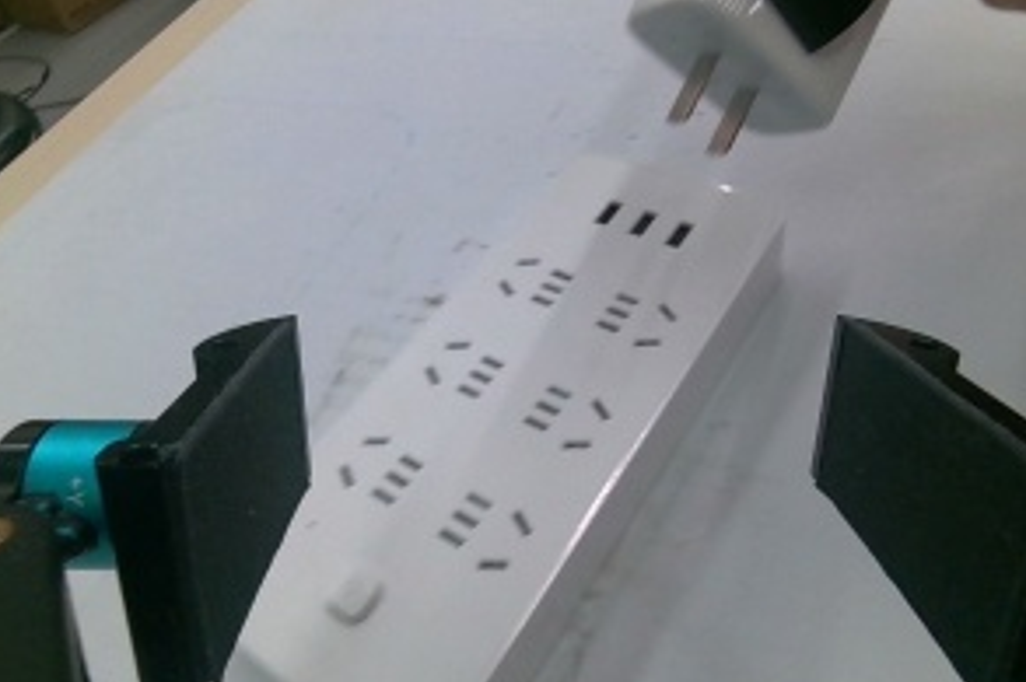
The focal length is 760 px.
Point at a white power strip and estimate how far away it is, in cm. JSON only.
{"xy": [491, 459], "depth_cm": 22.1}
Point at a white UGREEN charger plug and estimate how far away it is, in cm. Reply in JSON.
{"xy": [758, 8], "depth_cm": 14.8}
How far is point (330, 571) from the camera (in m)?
0.21
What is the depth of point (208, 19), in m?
0.53
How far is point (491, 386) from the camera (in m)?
0.24
